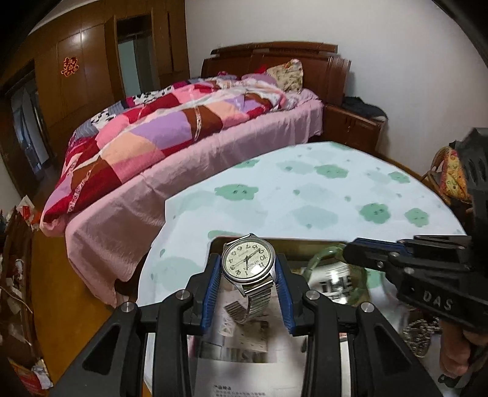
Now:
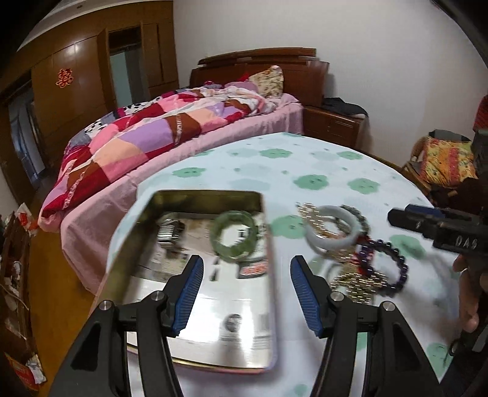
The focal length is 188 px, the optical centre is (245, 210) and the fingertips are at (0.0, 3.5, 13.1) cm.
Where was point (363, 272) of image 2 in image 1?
[427, 319]
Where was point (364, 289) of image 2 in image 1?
[428, 335]
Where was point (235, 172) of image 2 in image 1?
[294, 195]
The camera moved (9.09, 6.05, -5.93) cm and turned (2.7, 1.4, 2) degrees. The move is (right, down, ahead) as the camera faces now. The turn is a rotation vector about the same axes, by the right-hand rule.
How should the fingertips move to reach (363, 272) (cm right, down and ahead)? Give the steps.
Match in image 1: (427, 319)
Lens distortion: too large to triangulate
Depth by eye ≈ 17.7 cm
Right of the camera ≈ 13.6 cm
Down from the camera ≈ 7.2 cm
From the fingertips = (right, down, depth) - fingertips = (13.6, 7.2, 17.7) - (0.0, 3.5, 13.1) = (13.6, 3.7, 4.6) cm
Between the fingers? no
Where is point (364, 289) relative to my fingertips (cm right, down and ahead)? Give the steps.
Match in image 1: (428, 335)
Lens distortion: too large to triangulate
Depth by eye ≈ 16.5 cm
Right of the camera ≈ 13.1 cm
Down from the camera ≈ 8.7 cm
From the fingertips = (right, down, depth) - fingertips = (13.1, 8.7, 16.5) - (0.0, 3.5, 13.1) = (13.1, 5.2, 3.4) cm
Between the fingers? no
